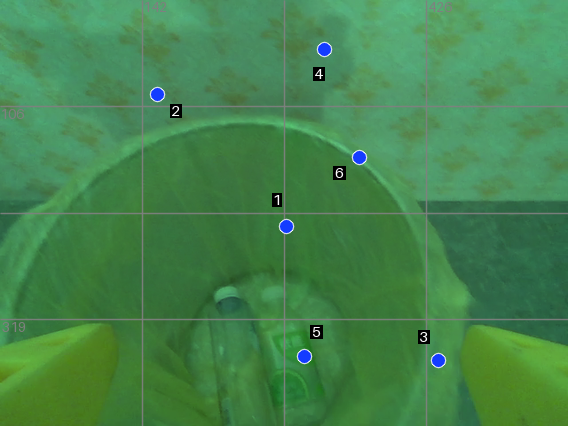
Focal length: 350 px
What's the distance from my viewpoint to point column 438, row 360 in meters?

Estimated at 0.175 m.

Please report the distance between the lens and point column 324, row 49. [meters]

0.341 m from the camera.

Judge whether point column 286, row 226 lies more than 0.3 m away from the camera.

Yep.

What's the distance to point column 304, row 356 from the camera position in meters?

Depth: 0.391 m.

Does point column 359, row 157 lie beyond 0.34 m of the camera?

Nope.

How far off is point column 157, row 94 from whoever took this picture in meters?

About 0.397 m.

